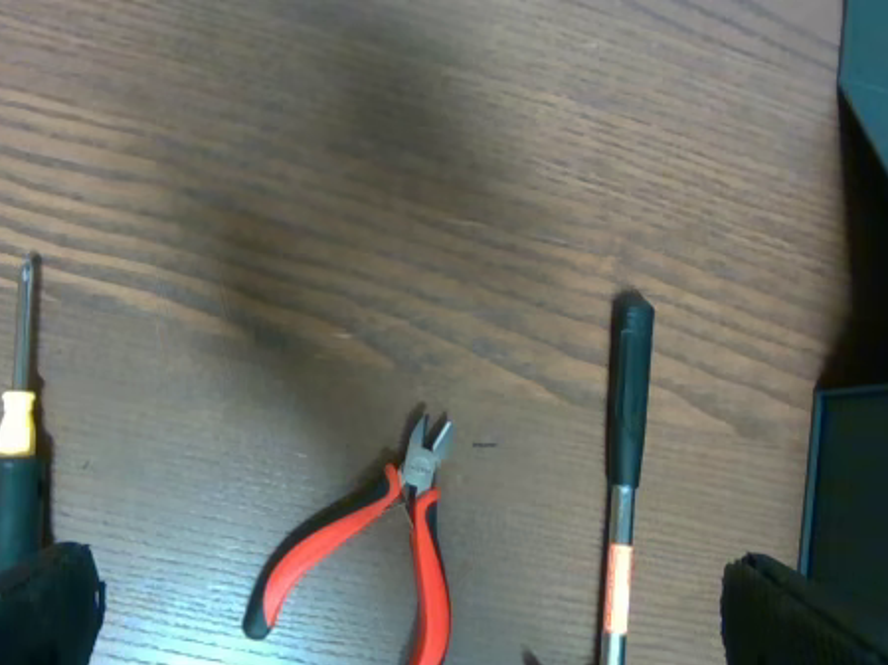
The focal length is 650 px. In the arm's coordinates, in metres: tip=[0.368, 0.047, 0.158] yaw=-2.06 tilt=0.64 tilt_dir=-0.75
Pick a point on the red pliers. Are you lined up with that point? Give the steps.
Red pliers: at (406, 483)
Where the gripper would land, going straight down: (331, 503)
Gap right in the picture ≈ 0.030 m
Gap up in the picture ≈ 0.008 m
Picture right, in the arm's axes = (cos(yaw), sin(yaw)) = (cos(-2.06), sin(-2.06)) = (-0.470, -0.883)
Picture up, in the arm's axes = (-sin(yaw), cos(yaw)) = (0.883, -0.470)
Move = gap right × picture right + gap up × picture up = 0.030 × (-0.470, -0.883) + 0.008 × (0.883, -0.470) = (-0.007, -0.030) m
New position = tip + move = (0.368, 0.047) + (-0.007, -0.030) = (0.361, 0.017) m
Distance to move = √((-0.007)² + (-0.030)²) = 0.031 m
Lined up (within 0.02 m)? 0.031 ≥ 0.02, so no
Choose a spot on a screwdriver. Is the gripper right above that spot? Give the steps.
Screwdriver: at (16, 468)
Where the gripper would land, going straight down: (331, 503)
Gap right in the picture ≈ -0.112 m
Gap up in the picture ≈ 0.013 m
Picture right, in the arm's axes = (cos(yaw), sin(yaw)) = (cos(-2.06), sin(-2.06)) = (-0.470, -0.883)
Picture up, in the arm's axes = (-sin(yaw), cos(yaw)) = (0.883, -0.470)
Move = gap right × picture right + gap up × picture up = -0.112 × (-0.470, -0.883) + 0.013 × (0.883, -0.470) = (0.064, 0.093) m
New position = tip + move = (0.368, 0.047) + (0.064, 0.093) = (0.432, 0.140) m
Distance to move = √(0.064² + 0.093²) = 0.113 m
Lined up (within 0.02 m)? 0.113 ≥ 0.02, so no
